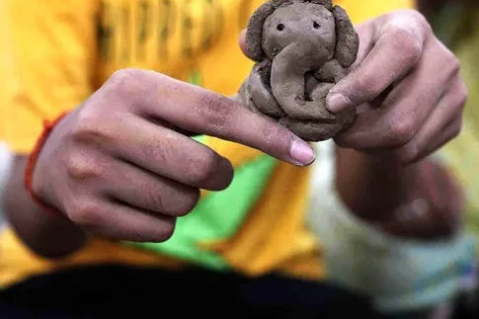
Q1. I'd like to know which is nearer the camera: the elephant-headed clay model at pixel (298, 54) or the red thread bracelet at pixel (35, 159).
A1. The elephant-headed clay model.

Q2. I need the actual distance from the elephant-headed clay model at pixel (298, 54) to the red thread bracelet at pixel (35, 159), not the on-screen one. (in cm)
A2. About 15.1 cm.

